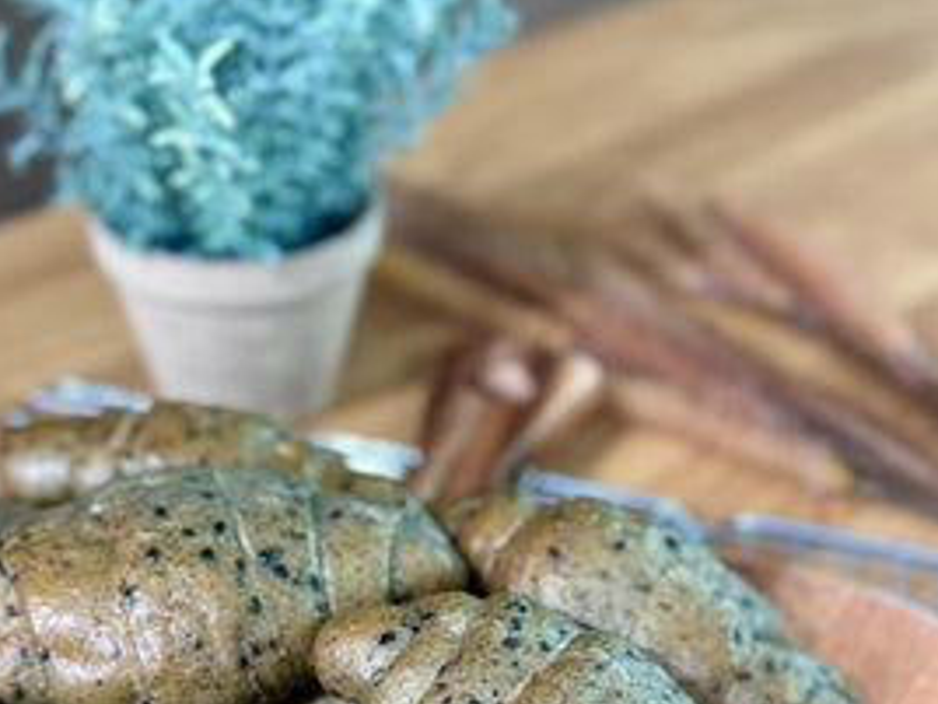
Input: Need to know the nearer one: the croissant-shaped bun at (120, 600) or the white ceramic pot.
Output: croissant-shaped bun
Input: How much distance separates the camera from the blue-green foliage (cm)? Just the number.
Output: 42.6
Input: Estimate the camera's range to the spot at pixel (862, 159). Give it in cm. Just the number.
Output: 64.9
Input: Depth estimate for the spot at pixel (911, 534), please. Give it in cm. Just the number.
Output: 47.6
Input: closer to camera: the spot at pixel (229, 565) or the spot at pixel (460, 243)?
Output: spot at pixel (229, 565)
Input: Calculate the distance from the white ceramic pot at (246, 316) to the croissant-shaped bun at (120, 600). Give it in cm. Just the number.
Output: 13.9
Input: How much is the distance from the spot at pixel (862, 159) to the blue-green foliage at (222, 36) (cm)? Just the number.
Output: 30.8
